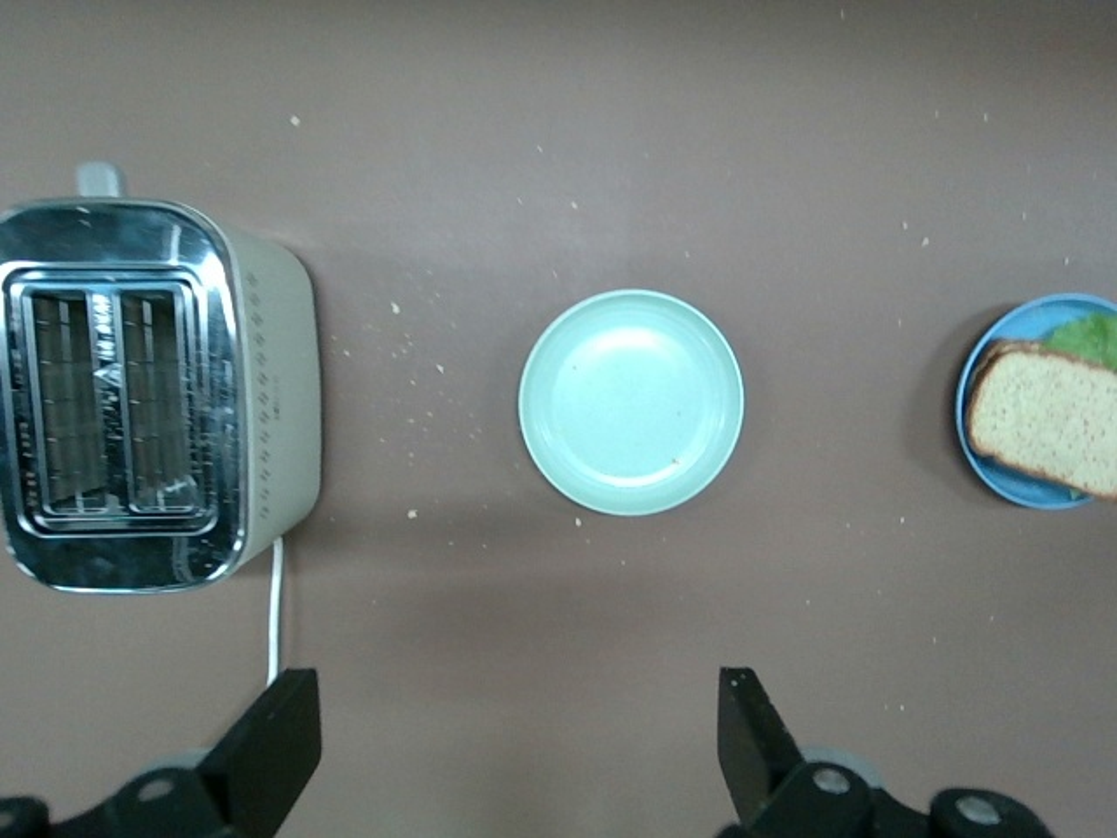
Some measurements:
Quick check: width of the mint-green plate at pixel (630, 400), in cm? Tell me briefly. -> 20.1 centimeters, roughly.
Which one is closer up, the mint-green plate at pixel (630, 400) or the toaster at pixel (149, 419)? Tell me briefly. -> I'd say the toaster.
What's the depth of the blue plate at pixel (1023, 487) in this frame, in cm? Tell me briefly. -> It's about 63.3 centimeters away.
